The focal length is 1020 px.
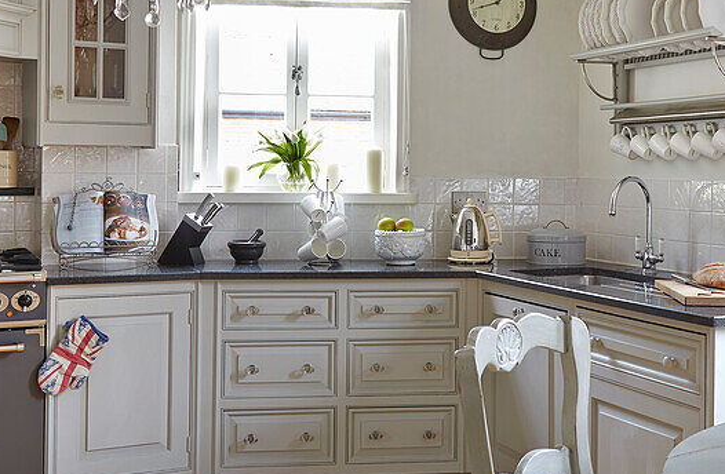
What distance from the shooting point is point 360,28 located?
451 cm

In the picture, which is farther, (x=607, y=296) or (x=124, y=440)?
(x=124, y=440)

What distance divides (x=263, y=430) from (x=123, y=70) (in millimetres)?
1506

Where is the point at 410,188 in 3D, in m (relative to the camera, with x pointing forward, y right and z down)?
(4.48, 0.21, -0.22)

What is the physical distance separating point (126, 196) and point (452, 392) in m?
1.50

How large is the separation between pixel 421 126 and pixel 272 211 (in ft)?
2.46

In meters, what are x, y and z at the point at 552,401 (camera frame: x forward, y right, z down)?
(3.50, 0.65, 0.56)

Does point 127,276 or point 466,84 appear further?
point 466,84

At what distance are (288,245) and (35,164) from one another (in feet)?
3.50

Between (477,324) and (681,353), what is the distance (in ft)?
3.98

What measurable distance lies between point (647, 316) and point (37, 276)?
6.86 ft

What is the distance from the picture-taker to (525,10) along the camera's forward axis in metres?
4.54

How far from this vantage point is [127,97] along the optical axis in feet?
13.4

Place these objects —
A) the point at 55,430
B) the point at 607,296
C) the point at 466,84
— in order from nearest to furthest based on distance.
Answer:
the point at 607,296
the point at 55,430
the point at 466,84

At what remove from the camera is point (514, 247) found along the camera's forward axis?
4.58 metres

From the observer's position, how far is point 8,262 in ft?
12.5

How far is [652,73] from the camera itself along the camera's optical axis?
408cm

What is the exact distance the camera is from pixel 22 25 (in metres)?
3.96

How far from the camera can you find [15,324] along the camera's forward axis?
367 cm

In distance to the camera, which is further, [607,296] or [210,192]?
[210,192]

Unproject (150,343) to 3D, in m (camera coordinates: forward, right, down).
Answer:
(3.87, -0.77, 0.39)

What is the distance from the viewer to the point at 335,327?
13.0 ft

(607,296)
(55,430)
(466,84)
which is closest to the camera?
(607,296)
